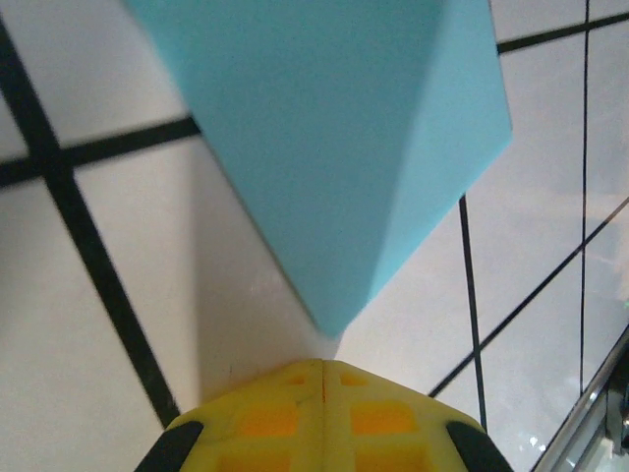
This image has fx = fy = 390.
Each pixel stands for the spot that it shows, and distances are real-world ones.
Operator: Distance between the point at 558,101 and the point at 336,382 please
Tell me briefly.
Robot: Around 14.8 centimetres.
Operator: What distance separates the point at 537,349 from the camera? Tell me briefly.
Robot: About 17.9 centimetres.
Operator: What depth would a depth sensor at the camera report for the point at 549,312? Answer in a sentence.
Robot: The depth is 18.1 centimetres.
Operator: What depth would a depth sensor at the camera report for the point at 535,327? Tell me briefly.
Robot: Approximately 17.3 centimetres.
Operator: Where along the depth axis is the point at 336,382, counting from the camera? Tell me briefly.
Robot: About 7.9 centimetres.
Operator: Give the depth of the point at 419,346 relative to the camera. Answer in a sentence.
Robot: It's about 12.1 centimetres away.
